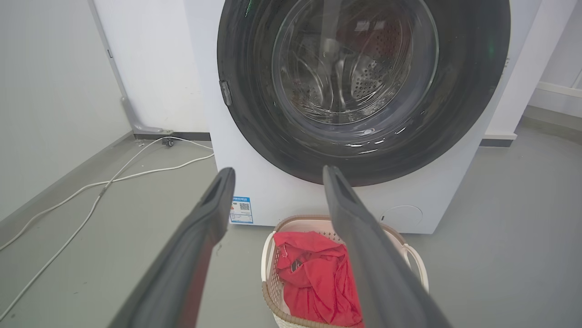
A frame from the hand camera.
closer to camera (pixel (515, 98) vs the white side wall at (50, 91)): white side wall at (50, 91)
direct distance the white side wall at (50, 91)–pixel (270, 48) (m): 0.90
distance to pixel (492, 164) minus distance to pixel (439, 119) (m): 0.54
